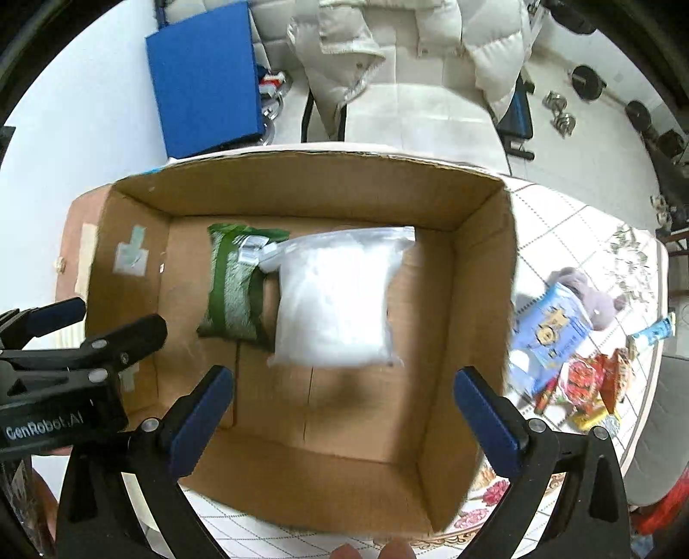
the surface at x=452, y=364 distance from the surface at x=216, y=122 = 0.719 m
range to the surface at x=355, y=344 = 0.188 m
the surface at x=216, y=122 range from camera = 0.520 m
the surface at x=478, y=413 camera depth = 0.082 m
lens-to-surface at x=290, y=324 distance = 0.195 m
the surface at x=551, y=207 z distance from camera = 0.229 m
est. distance the surface at x=551, y=207 to the surface at x=478, y=413 = 0.285 m
estimated depth of the surface at x=452, y=364 = 0.205 m
